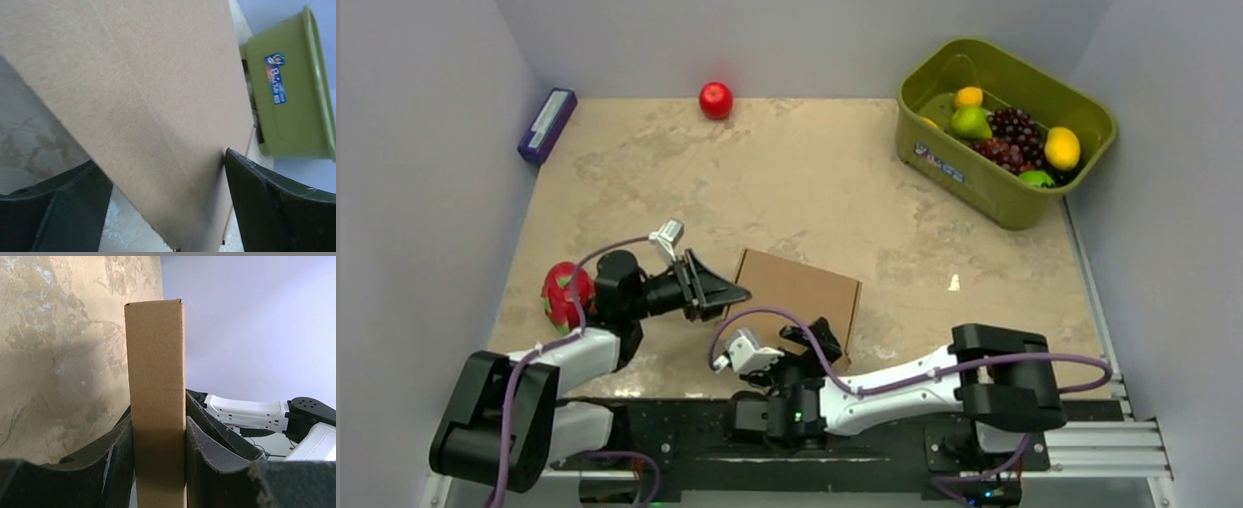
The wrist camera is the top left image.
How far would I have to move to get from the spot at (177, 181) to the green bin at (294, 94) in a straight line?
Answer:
Just about 18.8in.
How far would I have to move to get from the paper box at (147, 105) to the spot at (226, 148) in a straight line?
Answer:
Just about 3.6in.
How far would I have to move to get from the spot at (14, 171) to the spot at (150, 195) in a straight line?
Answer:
Just about 5.4in.
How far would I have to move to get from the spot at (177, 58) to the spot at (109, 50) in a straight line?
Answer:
Just about 1.8in.
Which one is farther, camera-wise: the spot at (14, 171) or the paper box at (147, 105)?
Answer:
The spot at (14, 171) is more distant.
